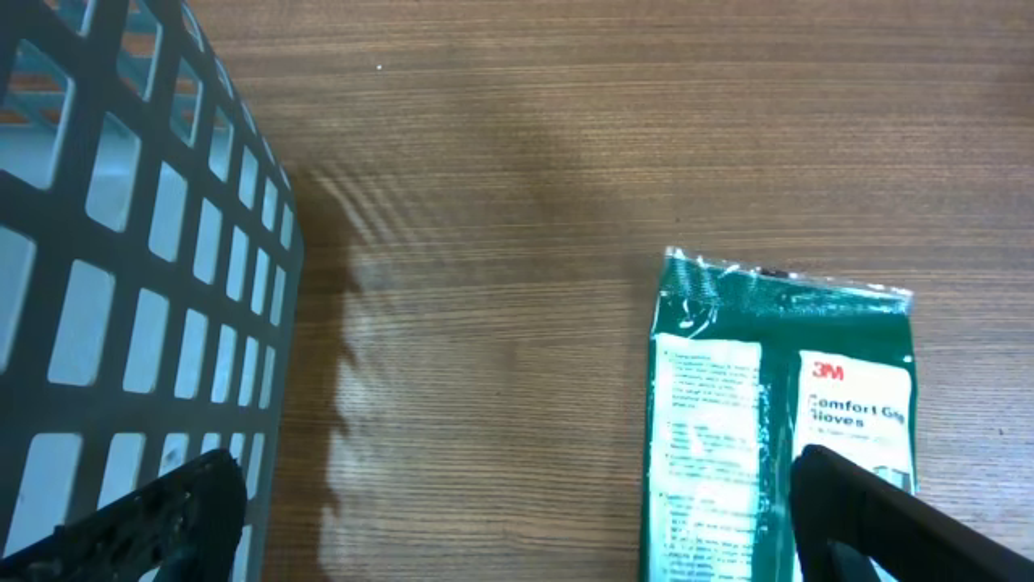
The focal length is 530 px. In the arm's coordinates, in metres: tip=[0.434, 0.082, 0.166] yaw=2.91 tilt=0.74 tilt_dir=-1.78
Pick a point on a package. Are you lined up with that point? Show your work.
Package: at (781, 374)
Spot straight below the gripper: (523, 458)
Offset right in the picture ≈ 0.128 m
Offset up in the picture ≈ 0.041 m
Picture right, in the arm's axes = (cos(yaw), sin(yaw)) = (cos(2.91), sin(2.91)) = (-0.973, 0.230)
Picture up, in the arm's axes = (-sin(yaw), cos(yaw)) = (-0.230, -0.973)
Move = offset right × picture right + offset up × picture up = 0.128 × (-0.973, 0.230) + 0.041 × (-0.230, -0.973) = (-0.134, -0.010) m
New position = tip + move = (0.434, 0.082) + (-0.134, -0.010) = (0.300, 0.072) m
Distance to move = √((-0.134)² + (-0.010)²) = 0.134 m
Lined up (within 0.02 m)? 0.134 ≥ 0.02, so no
